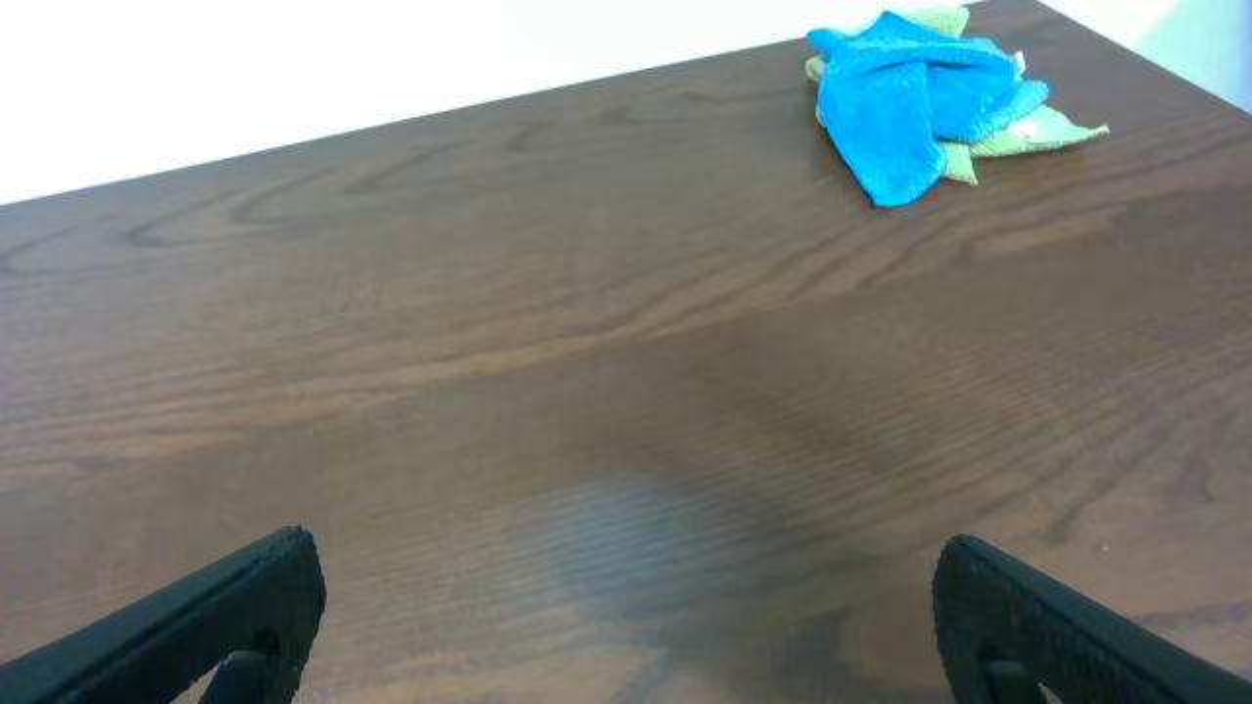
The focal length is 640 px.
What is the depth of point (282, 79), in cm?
57.5
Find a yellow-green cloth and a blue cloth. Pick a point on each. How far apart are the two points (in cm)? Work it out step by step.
Yellow-green cloth: at (1041, 133), depth ~ 47.5 cm
Blue cloth: at (920, 87), depth ~ 45.8 cm
Difference across the image ~ 10.4 cm
Depth difference = 47.5 - 45.8 = 1.7 cm
Straight-line distance = sqrt(difference across the image**2 + depth difference**2) = sqrt(10.4**2 + 1.7**2) = 10.5 cm
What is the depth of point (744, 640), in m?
0.274
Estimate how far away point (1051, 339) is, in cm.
36.1
